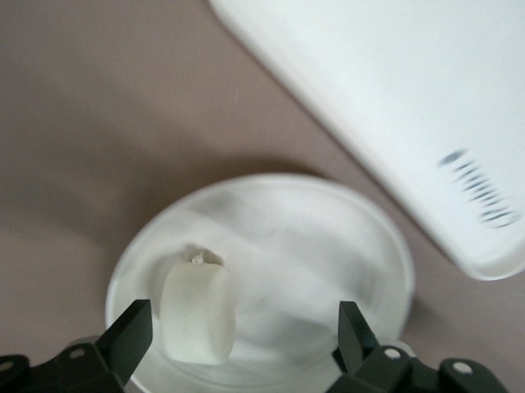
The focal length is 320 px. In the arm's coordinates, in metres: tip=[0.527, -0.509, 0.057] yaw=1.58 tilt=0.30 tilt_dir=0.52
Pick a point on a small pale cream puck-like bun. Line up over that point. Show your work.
Small pale cream puck-like bun: pixel (197, 316)
Where the gripper would land: (238, 269)
Error right in the image ≈ -0.025 m
Error up in the image ≈ -0.005 m
Image right, in the arm's axes = (cos(yaw), sin(yaw)) = (cos(1.58), sin(1.58)) = (-0.009, 1.000)
Image up, in the arm's axes = (-sin(yaw), cos(yaw)) = (-1.000, -0.009)
Move = error right * image right + error up * image up = -0.025 * (-0.009, 1.000) + (-0.005) * (-1.000, -0.009) = (0.005, -0.025) m
Goal = tip + move = (0.527, -0.509) + (0.005, -0.025) = (0.532, -0.534) m
Length of the move = sqrt(0.005^2 + (-0.025)^2) = 0.025 m
Lined up to begin with (within 0.02 m)? 0.025 >= 0.02, so no
